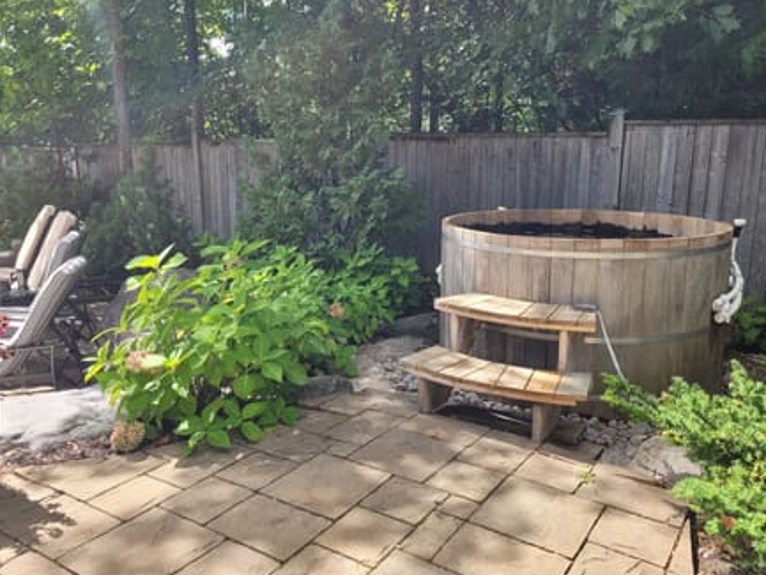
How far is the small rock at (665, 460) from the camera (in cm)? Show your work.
Edge pixels: (640, 443), (698, 476)
True size ≈ 27.0 cm
Size in pixels = sqrt((698 - 640)^2 + (476 - 443)^2) = 67 px
Focal length ≈ 620 px
Depth = focal length * true size / size in pixels = 620 * 27.0 / 67 = 249.9 cm
